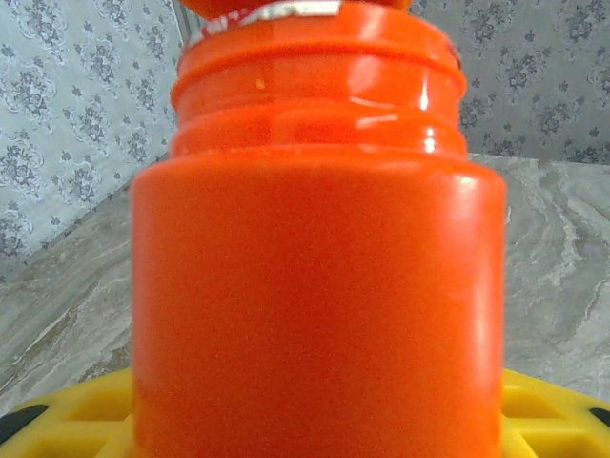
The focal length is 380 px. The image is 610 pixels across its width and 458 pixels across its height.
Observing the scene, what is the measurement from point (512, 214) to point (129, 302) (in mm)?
443

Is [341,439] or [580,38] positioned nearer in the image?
[341,439]

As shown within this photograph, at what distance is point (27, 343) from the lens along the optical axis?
0.357 metres

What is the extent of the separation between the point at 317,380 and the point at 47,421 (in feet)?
0.151

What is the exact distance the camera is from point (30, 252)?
0.469m

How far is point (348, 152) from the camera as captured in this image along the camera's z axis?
1.89 inches

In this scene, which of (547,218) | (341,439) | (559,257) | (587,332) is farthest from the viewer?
(547,218)

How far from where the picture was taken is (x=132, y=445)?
0.178 ft

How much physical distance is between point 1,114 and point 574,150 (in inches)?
30.34

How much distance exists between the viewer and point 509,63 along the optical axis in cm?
53.2

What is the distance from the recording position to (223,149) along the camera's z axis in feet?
0.172

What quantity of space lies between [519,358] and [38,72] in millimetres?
597

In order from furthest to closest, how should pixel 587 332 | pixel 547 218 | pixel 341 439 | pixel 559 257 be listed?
pixel 547 218, pixel 559 257, pixel 587 332, pixel 341 439

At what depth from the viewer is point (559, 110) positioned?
54.5 cm

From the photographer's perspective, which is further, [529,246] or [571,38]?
[571,38]

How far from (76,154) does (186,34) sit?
300 millimetres

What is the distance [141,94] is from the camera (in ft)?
1.957

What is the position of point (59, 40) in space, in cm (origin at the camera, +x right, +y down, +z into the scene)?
(-31.4, -23.7, 46.4)

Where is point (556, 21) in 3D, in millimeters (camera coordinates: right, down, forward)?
(323, -273, 485)

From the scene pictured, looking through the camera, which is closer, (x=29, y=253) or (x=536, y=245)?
(x=536, y=245)

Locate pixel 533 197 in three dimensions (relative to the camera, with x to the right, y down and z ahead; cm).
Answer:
(28.0, -4.1, 46.4)

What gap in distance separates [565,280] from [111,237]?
52.0cm

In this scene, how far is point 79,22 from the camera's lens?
0.484 metres
